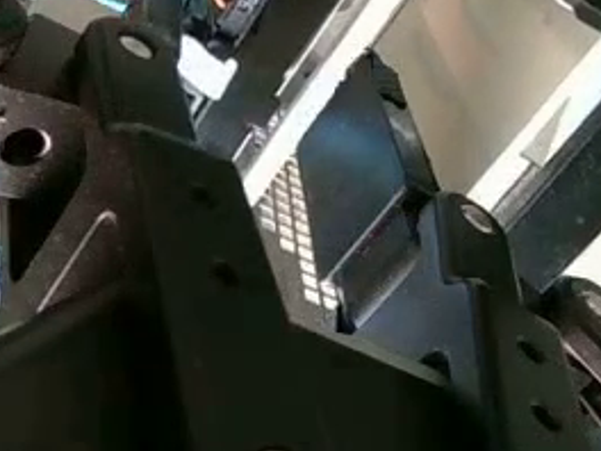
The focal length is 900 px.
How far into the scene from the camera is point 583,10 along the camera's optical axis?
177 mm

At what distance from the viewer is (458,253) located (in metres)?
0.116

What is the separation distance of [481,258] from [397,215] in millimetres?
16

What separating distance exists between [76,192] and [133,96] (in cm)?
1.3

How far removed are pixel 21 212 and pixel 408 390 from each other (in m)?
0.052

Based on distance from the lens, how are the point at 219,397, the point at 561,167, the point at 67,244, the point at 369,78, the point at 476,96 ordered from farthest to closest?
the point at 476,96 > the point at 561,167 > the point at 369,78 > the point at 67,244 > the point at 219,397

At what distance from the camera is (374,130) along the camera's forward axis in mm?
142

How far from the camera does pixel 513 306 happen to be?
0.357ft

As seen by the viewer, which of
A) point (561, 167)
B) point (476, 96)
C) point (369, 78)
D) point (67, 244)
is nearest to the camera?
point (67, 244)

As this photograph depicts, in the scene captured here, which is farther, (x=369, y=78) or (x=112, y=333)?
(x=369, y=78)

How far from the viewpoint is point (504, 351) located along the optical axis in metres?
0.099

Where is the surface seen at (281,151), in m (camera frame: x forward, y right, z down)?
(0.206, -0.005, -0.017)

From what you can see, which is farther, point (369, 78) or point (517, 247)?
point (517, 247)

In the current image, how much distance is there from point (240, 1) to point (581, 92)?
72 millimetres

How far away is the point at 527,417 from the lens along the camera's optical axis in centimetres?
9.2

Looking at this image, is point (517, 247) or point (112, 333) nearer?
point (112, 333)

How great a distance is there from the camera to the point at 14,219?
0.111 m

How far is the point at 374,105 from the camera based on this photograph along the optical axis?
0.477ft

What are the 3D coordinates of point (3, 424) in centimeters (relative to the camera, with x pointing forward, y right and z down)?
(6.8, -2.2, 1.5)

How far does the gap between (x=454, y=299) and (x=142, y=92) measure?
44 millimetres

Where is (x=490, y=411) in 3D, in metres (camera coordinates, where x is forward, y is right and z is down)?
(0.091, 0.018, 0.017)

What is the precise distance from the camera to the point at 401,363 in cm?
9.8
